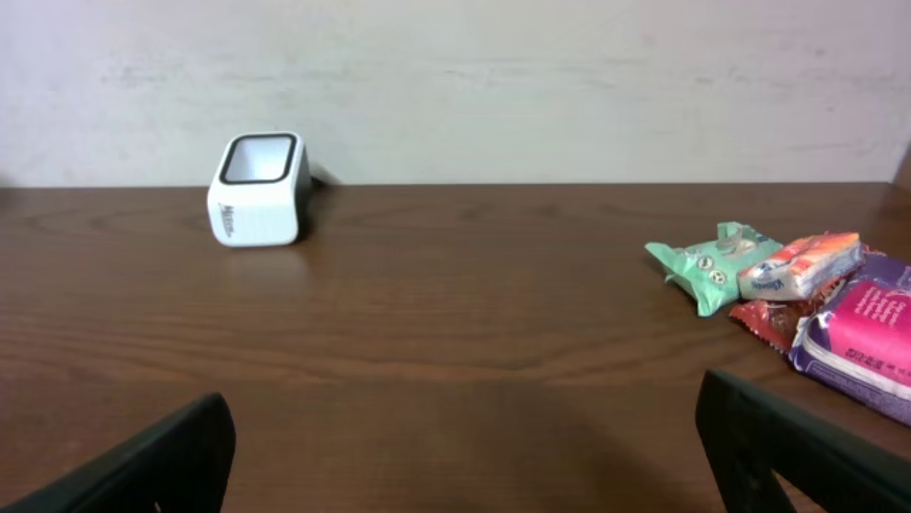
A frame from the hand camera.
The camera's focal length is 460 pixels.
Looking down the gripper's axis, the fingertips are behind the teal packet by 27.3 cm.
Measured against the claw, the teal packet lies right.
